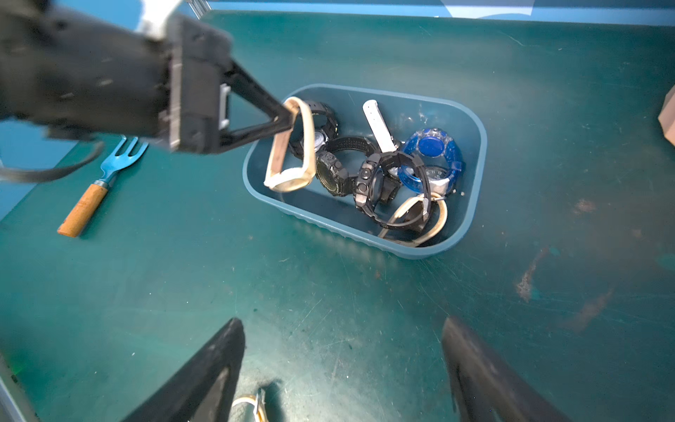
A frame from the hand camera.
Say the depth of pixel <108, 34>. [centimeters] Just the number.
11.2

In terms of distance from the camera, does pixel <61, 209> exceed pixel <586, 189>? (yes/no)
Yes.

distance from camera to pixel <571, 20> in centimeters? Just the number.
35.8

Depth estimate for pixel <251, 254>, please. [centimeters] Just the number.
30.0

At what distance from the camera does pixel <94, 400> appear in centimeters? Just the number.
25.9

